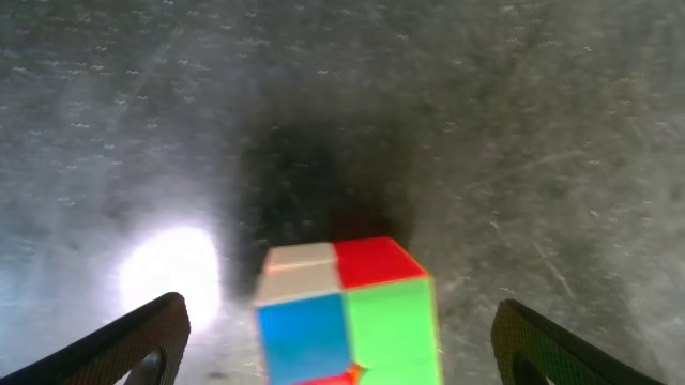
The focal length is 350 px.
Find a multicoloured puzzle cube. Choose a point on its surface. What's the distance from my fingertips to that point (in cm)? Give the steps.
Where the fingertips would meet: pixel (341, 303), depth ≈ 9.9 cm
Multicoloured puzzle cube: pixel (348, 314), depth ≈ 10.4 cm
Ahead = object depth - fingertip depth = 10.4 - 9.9 = 0.5 cm
Right of the fingertips ≈ 0.2 cm
Down from the fingertips ≈ 0.5 cm
Distance = sqrt(ahead^2 + right^2 + down^2) = sqrt(0.5^2 + 0.2^2 + 0.5^2) = 0.7 cm
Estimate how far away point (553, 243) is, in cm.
16.5
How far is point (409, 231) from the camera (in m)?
0.16
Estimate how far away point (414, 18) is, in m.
0.14
